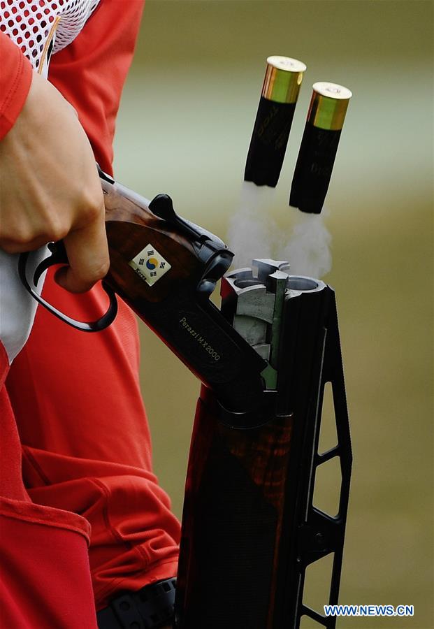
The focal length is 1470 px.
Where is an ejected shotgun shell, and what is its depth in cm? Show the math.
Pixel: (319, 147)
Endpoints: (303, 211), (334, 84)
Span in pixels = √((334 - 303)² + (211 - 84)²) = 131 px
Physical span ≈ 7.2 cm
Depth = focal length × physical span / span in pixels = 1470 × 7.2 / 131 = 80.8 cm
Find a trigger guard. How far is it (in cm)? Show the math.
Pixel: (54, 310)
Endpoints: (18, 262), (109, 325)
Span in pixels = √((109 - 18)² + (325 - 262)²) = 111 px
Physical span ≈ 5.9 cm
Depth = focal length × physical span / span in pixels = 1470 × 5.9 / 111 = 78.1 cm
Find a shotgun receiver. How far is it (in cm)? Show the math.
Pixel: (174, 296)
Endpoints: (100, 172), (270, 416)
Span in pixels = √((270 - 100)² + (416 - 172)²) = 297 px
Physical span ≈ 15.6 cm
Depth = focal length × physical span / span in pixels = 1470 × 15.6 / 297 = 77.2 cm
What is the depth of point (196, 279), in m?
0.77
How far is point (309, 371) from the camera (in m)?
0.81
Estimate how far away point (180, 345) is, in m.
0.78
